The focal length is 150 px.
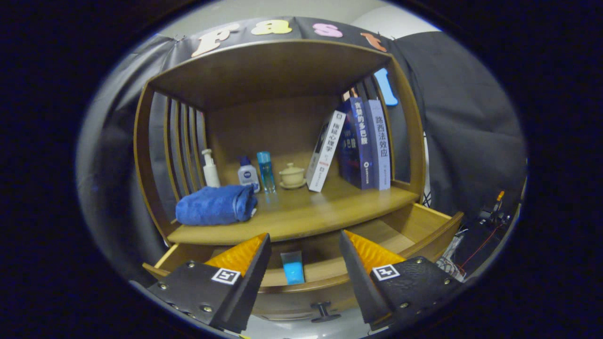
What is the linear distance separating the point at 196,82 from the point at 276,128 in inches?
13.48

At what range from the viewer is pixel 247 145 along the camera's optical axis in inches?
20.35

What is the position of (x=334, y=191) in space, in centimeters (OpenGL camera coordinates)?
(7.6, -4.7, -39.3)

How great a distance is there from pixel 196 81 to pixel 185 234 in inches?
15.73

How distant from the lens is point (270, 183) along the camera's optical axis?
48.1 centimetres

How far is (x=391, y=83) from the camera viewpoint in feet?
2.127

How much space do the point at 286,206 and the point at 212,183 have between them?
26.0cm

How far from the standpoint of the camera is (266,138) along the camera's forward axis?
1.726 feet

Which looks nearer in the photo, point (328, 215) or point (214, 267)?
point (214, 267)

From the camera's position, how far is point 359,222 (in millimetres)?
239

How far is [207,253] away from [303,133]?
540 mm

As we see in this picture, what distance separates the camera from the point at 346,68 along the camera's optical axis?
1.012 feet

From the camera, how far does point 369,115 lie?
323 mm

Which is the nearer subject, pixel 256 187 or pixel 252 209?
pixel 252 209

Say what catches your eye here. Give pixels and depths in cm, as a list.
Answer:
- blue packet (293, 267): 23.0 cm
- rolled blue towel (215, 205): 25.2 cm
- bench (301, 214): 28.7 cm
- open drawer (424, 226): 23.2 cm
- lidded cup (292, 176): 46.1 cm
- pump bottle (210, 169): 40.9 cm

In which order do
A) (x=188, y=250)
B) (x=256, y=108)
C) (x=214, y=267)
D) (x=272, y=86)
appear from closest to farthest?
(x=214, y=267), (x=188, y=250), (x=272, y=86), (x=256, y=108)

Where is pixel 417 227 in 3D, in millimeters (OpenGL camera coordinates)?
(244, -128, -253)

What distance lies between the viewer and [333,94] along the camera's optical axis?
1.727ft
